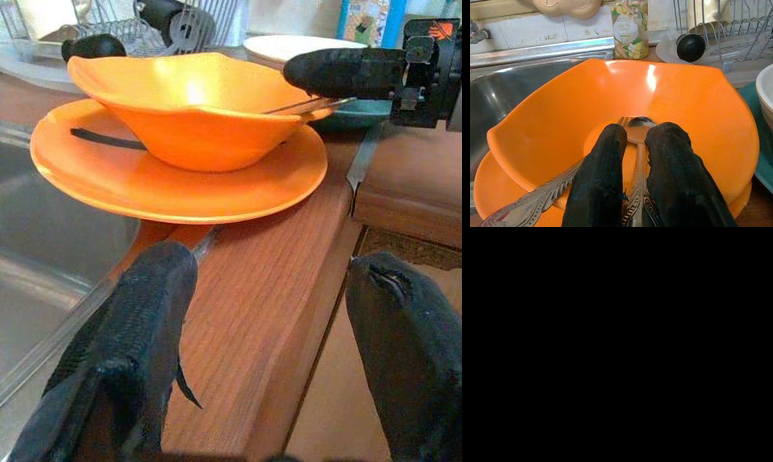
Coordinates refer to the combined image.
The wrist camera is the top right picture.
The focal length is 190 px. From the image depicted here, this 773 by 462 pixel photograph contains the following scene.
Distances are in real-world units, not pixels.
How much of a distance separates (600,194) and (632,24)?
15.96 inches

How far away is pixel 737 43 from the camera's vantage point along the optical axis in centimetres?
39.0

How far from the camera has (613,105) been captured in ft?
0.76

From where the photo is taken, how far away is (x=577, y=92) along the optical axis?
0.22 m

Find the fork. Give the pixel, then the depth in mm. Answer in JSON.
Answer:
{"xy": [545, 191], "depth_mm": 93}

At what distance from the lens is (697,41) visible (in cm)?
31.3

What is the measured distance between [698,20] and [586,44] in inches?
11.51

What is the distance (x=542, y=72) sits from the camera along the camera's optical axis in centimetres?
50.7

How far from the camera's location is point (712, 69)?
193mm

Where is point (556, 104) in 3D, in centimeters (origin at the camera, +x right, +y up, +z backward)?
(-6.7, 0.7, -19.9)

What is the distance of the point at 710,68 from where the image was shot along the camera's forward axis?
19.6cm

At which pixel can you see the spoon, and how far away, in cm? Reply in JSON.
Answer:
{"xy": [636, 141], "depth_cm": 17.8}

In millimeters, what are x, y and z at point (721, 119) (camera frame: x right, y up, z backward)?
(82, -7, -154)

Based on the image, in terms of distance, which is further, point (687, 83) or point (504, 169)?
point (687, 83)

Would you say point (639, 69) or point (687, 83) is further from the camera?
point (639, 69)

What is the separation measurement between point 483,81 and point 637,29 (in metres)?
0.41

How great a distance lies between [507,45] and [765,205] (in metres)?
0.67

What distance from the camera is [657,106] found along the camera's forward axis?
22.0cm

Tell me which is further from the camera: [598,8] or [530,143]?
[598,8]
